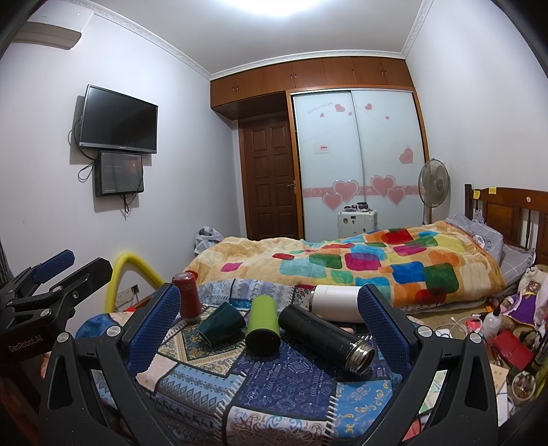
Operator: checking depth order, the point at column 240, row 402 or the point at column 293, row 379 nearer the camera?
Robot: It looks like the point at column 240, row 402 is nearer.
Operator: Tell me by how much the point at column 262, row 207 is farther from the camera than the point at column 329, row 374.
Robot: The gap is 279.7 cm.
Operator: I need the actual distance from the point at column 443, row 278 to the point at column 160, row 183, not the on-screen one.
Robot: It's about 199.7 cm.
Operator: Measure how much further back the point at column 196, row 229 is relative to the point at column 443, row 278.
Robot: It's 151.0 cm deeper.
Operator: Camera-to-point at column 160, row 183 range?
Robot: Somewhere near 162.5 cm.
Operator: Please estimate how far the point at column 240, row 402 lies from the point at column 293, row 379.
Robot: About 9.3 cm, straight-line.
